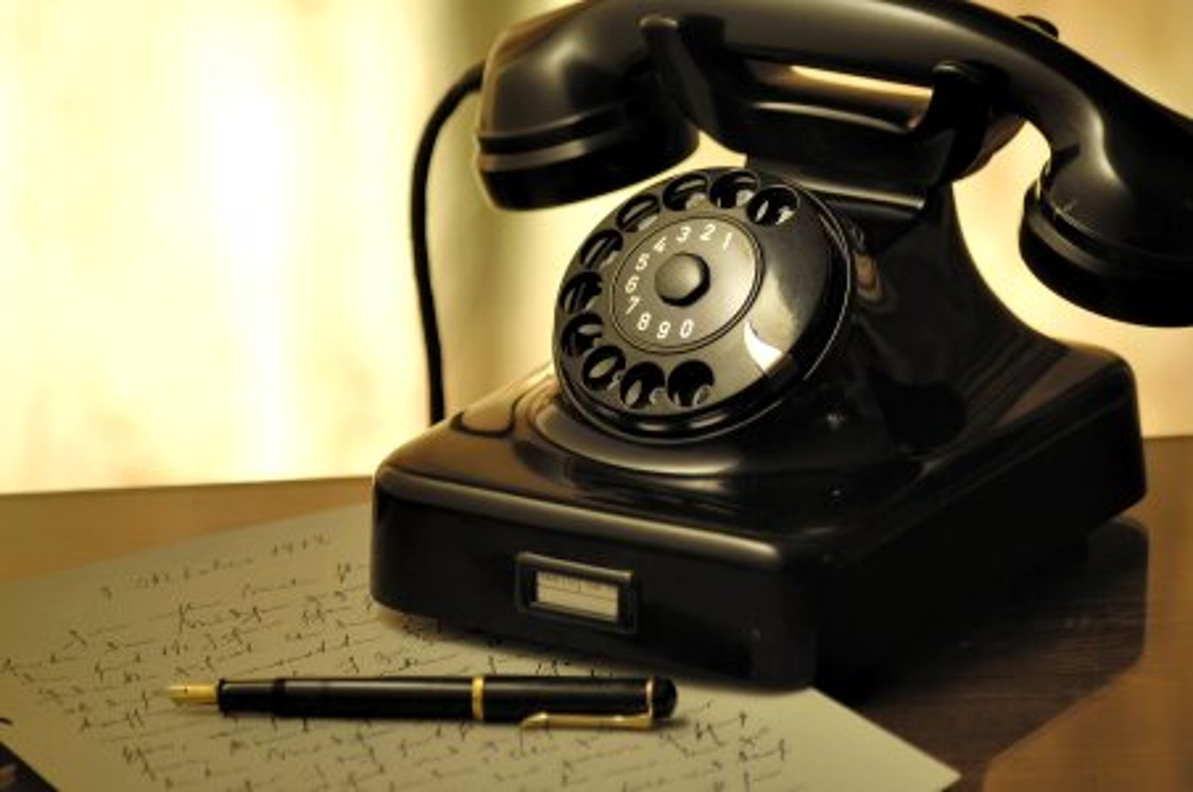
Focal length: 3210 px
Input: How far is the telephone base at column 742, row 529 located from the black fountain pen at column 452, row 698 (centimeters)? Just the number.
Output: 9.3
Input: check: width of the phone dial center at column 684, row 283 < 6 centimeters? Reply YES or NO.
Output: YES
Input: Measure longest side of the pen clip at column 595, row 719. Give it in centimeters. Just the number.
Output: 3.7
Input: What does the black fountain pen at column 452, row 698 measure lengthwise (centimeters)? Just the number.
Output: 13.8
